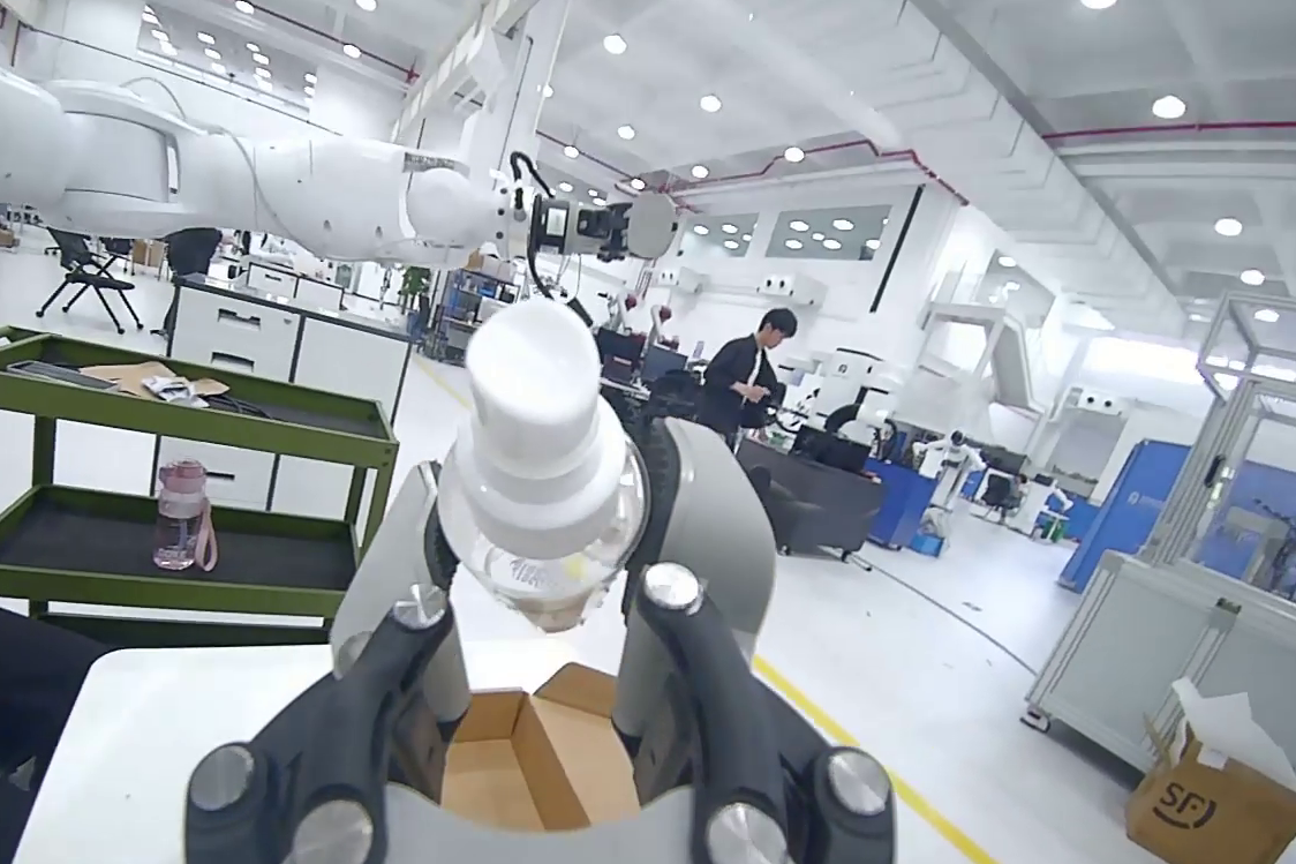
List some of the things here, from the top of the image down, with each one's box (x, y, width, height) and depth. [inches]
- black office chair: [36, 230, 107, 106]; 138.2 in
- white cabinet: [172, 287, 127, 94]; 61.8 in
- white cabinet: [293, 321, 117, 104]; 68.9 in
- pink water bottle: [153, 460, 65, 111]; 40.1 in
- black office chair: [978, 471, 41, 49]; 219.5 in

